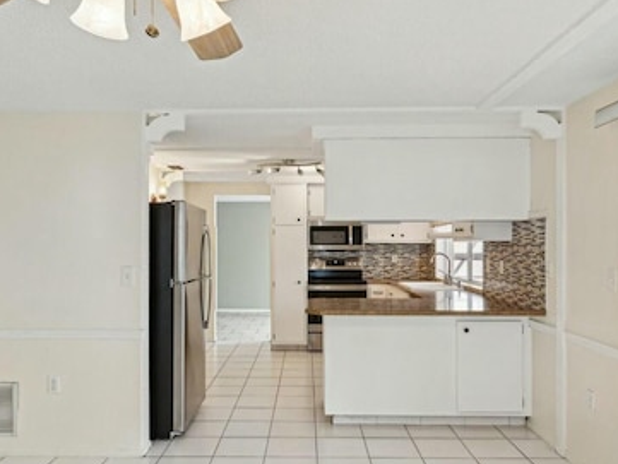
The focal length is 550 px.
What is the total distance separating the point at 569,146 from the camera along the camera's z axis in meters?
3.51

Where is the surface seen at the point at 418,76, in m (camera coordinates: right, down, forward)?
(0.57, -0.81, 2.88)

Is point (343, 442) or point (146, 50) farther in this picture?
point (343, 442)

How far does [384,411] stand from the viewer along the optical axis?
4088mm

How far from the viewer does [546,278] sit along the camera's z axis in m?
3.81

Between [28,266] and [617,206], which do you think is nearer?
[617,206]

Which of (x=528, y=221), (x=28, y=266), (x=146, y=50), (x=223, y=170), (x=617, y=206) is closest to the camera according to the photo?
(x=146, y=50)

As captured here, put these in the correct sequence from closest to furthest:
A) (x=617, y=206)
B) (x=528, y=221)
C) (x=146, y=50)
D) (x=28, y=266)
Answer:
(x=146, y=50) → (x=617, y=206) → (x=28, y=266) → (x=528, y=221)

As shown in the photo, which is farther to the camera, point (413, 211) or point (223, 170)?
point (223, 170)

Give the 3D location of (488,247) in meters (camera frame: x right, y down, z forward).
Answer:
(1.64, 0.14, 5.09)

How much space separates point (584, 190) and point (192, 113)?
247 cm

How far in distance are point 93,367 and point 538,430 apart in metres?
3.08

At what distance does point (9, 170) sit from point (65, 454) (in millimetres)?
1884

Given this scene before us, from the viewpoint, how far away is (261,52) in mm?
2511

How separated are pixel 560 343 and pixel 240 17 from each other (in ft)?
9.20

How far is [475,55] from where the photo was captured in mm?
2587

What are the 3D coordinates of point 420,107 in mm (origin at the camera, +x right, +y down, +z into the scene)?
(699, -787, 3505)

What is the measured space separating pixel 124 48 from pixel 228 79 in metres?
0.62

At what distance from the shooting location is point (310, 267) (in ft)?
22.9

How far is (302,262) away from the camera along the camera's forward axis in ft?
22.7

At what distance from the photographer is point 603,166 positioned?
3094 mm

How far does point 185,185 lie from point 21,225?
401 cm

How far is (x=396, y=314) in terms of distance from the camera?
13.3 feet
